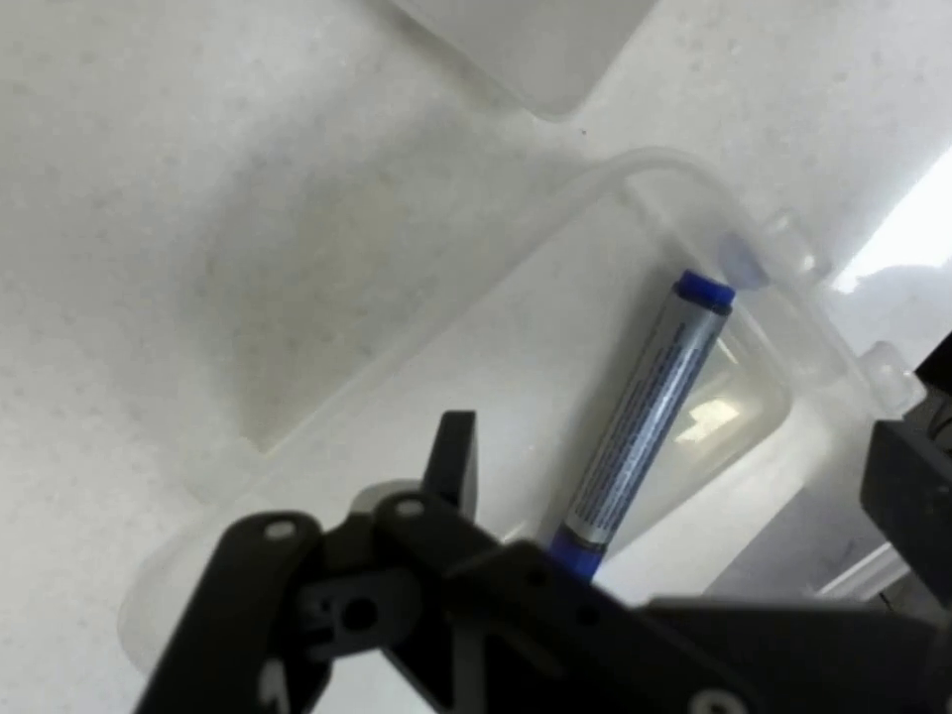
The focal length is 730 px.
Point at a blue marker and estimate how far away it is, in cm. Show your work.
Location: (645, 412)
Opposite edges: (614, 410), (666, 436)
Span in pixels = √((666 − 614)² + (436 − 410)²) = 58 px
Real span ≈ 1.8 cm
Depth = focal length × real span ÷ span in pixels = 730 × 1.8 ÷ 58 = 22.7 cm
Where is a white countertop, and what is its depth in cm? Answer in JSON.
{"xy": [51, 248], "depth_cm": 21.8}
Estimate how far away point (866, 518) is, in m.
0.26
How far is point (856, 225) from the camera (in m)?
0.23
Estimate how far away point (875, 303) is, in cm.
23.5
